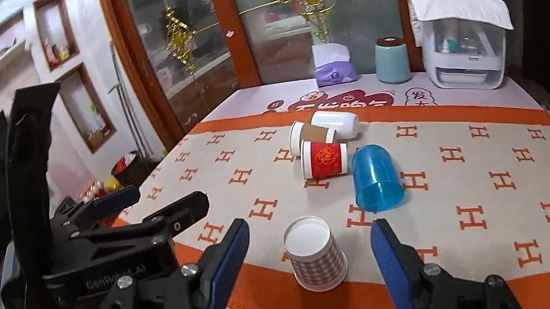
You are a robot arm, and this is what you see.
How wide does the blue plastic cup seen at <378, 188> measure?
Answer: approx. 6.7 centimetres
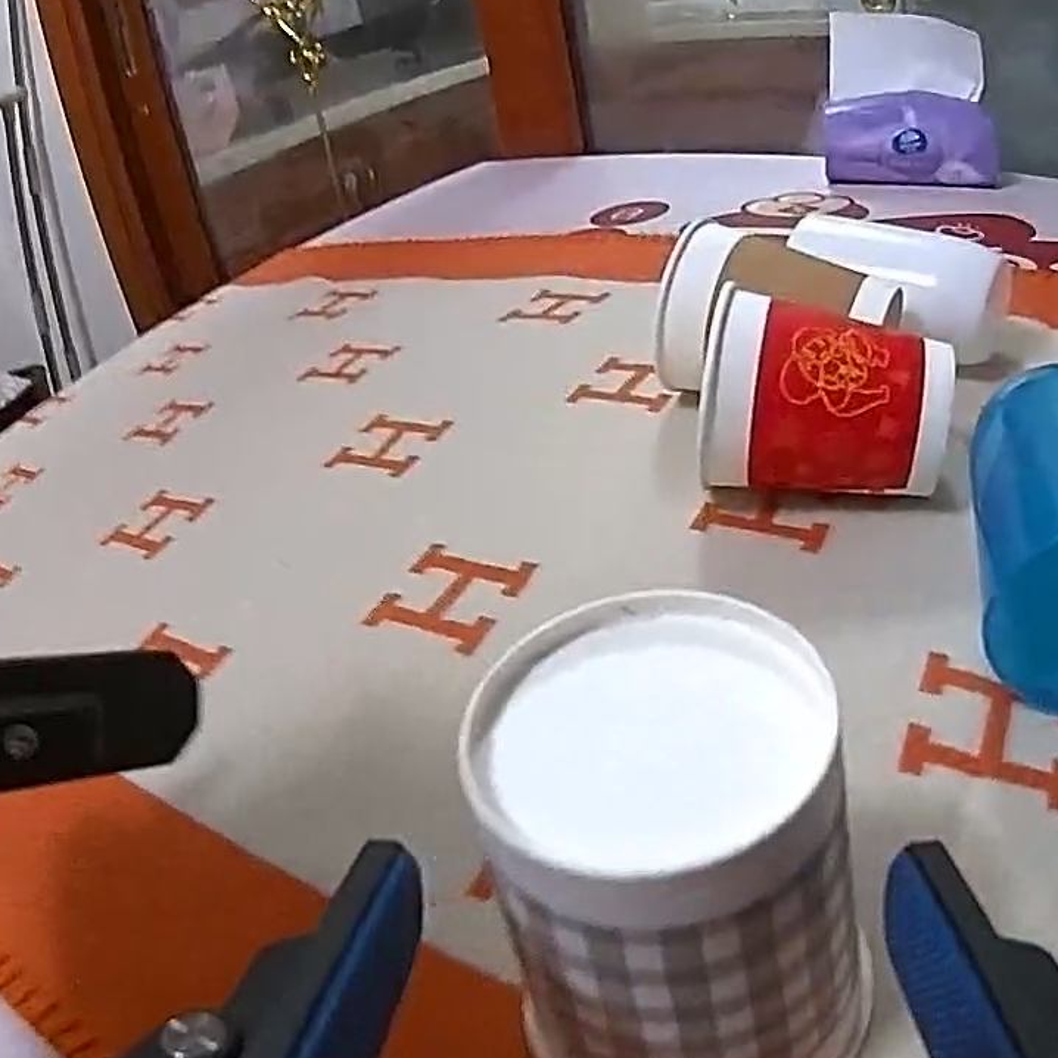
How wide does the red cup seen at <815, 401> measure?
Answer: approx. 7.7 centimetres
